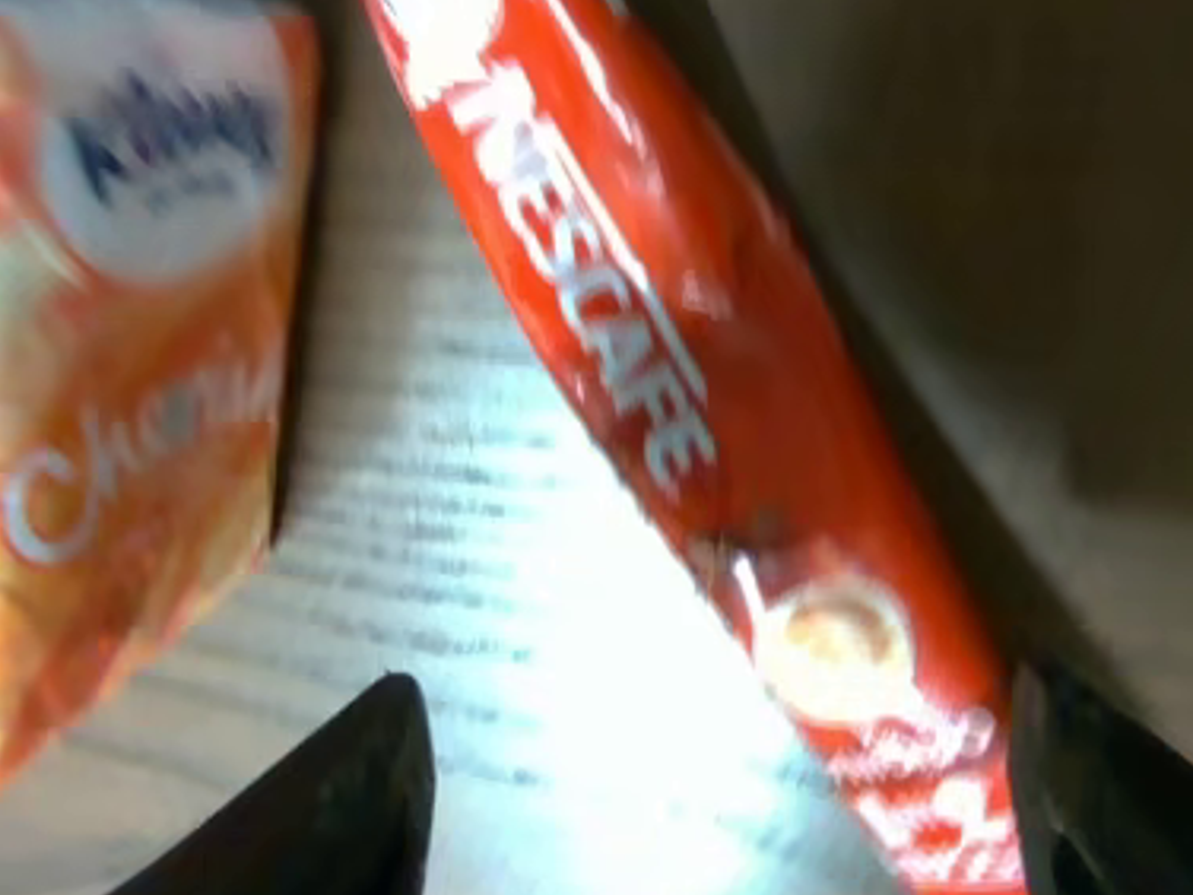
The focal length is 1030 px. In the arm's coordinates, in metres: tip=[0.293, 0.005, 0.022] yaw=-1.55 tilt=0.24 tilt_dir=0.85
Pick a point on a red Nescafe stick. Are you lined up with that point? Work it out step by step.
Red Nescafe stick: at (648, 268)
Going straight down, the gripper lands at: (732, 639)
Error right in the image ≈ -0.009 m
Error up in the image ≈ 0.042 m
Image right, in the arm's axes = (cos(yaw), sin(yaw)) = (cos(-1.55), sin(-1.55)) = (0.021, -1.000)
Image up, in the arm's axes = (-sin(yaw), cos(yaw)) = (1.000, 0.021)
Move = error right · image right + error up · image up = -0.009 · (0.021, -1.000) + 0.042 · (1.000, 0.021) = (0.042, 0.010) m
New position = tip + move = (0.293, 0.005) + (0.042, 0.010) = (0.335, 0.015) m
Distance to move = √(0.042² + 0.010²) = 0.043 m
Lined up (within 0.02 m)? 0.043 ≥ 0.02, so no
